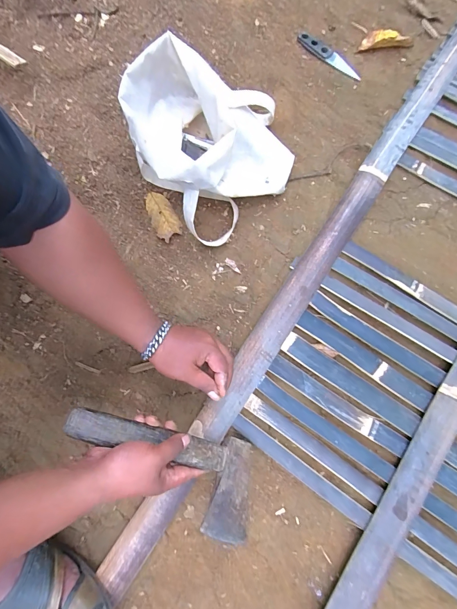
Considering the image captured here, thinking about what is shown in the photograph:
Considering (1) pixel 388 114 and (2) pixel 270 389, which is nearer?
(2) pixel 270 389

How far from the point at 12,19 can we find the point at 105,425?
787 mm

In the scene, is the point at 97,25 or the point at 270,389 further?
the point at 97,25

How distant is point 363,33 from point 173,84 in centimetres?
42.9

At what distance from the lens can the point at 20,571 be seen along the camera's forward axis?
0.398 meters

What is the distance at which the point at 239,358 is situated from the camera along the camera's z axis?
506 millimetres

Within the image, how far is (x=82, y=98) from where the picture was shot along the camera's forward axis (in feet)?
1.964

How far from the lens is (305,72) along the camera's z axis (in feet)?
2.114

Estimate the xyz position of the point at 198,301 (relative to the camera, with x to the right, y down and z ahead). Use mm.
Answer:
(-50, -5, 547)

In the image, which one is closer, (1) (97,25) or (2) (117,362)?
(2) (117,362)

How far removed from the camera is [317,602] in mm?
457

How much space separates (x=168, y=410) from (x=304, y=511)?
25.3cm

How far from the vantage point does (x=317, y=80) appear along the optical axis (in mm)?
643

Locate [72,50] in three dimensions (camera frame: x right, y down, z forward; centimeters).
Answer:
(-30.1, -48.9, 62.0)

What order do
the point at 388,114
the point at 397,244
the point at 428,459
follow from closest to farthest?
the point at 428,459, the point at 397,244, the point at 388,114

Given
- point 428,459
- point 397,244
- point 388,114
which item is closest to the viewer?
point 428,459

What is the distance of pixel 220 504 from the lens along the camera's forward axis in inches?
16.55

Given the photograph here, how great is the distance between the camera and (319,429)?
1.620 ft

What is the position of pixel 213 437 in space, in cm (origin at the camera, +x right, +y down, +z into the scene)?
(-2.2, 19.9, 48.1)

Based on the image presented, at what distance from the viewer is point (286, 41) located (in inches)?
25.95

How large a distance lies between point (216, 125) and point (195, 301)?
28.8 cm

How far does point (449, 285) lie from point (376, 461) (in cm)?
32.2

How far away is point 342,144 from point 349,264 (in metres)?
0.242
